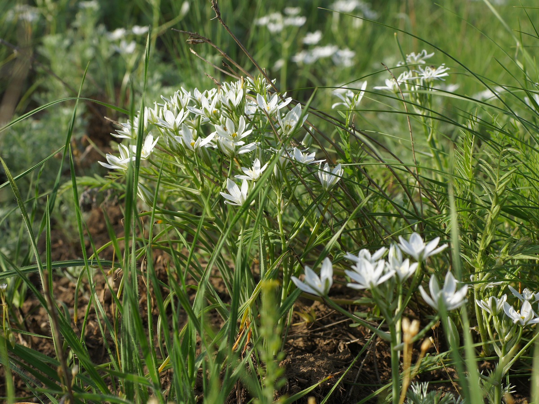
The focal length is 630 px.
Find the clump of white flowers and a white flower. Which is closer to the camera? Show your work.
Clump of white flowers: pixel (218, 141), depth: about 56.0 cm
White flower: pixel (368, 274), depth: about 44.2 cm
Comparison: 44.2 < 56.0
Answer: white flower
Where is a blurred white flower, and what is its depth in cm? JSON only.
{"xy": [444, 293], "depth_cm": 44.5}
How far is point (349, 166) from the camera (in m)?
0.66
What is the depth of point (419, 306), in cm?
68.8
